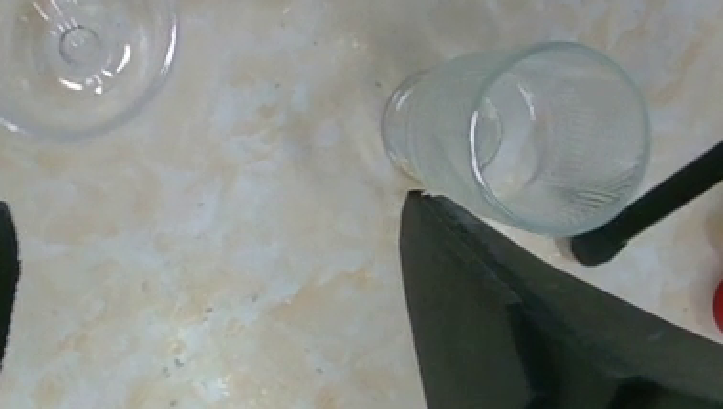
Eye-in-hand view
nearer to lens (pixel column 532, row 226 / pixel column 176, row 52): Pixel column 532, row 226
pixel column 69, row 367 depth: 37.3 centimeters
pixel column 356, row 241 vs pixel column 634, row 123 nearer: Pixel column 634, row 123
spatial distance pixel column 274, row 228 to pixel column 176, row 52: 9.4 centimeters
